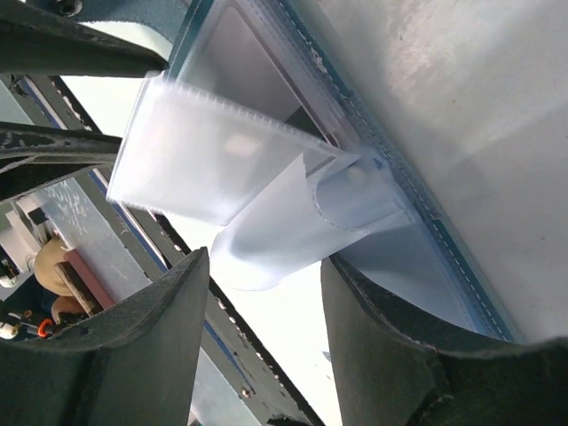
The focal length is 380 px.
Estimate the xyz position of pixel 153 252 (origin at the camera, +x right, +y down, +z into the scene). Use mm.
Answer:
(-114, 34, 328)

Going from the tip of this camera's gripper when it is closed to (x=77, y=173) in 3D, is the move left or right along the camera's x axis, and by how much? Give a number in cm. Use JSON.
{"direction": "left", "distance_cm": 7.3}

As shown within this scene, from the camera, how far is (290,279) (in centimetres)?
19.2

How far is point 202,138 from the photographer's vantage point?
0.110m

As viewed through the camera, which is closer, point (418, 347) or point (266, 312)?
point (418, 347)

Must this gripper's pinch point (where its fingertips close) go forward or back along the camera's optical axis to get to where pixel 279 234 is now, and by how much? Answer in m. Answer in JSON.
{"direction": "back", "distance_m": 0.021}

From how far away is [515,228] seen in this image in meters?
0.098

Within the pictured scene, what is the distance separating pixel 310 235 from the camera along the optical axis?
0.123 m

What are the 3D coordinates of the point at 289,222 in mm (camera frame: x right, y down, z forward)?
(2, 3, 122)

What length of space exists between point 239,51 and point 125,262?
0.357 meters

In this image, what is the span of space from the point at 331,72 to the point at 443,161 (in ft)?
0.125

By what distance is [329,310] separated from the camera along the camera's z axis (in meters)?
0.136

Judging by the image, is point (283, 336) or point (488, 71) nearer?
point (488, 71)

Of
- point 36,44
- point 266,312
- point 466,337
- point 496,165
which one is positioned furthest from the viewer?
point 266,312

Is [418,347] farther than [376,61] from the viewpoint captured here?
No

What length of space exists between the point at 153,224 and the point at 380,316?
0.241m

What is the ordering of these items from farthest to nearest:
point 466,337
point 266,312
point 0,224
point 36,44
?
point 0,224
point 266,312
point 36,44
point 466,337

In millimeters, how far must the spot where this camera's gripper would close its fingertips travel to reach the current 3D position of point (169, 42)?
96

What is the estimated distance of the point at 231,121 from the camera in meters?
0.108

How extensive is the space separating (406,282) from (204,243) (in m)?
0.149

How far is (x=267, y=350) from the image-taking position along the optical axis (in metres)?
0.270

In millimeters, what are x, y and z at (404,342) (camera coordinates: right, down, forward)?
(21, 22, 67)

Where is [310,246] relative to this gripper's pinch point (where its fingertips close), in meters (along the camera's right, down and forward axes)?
(0.016, -0.006, -0.021)

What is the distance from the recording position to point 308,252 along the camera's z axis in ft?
0.431

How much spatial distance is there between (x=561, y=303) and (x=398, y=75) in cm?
7.2

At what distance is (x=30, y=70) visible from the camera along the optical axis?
13.6 centimetres

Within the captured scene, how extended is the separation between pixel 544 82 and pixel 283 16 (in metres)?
0.063
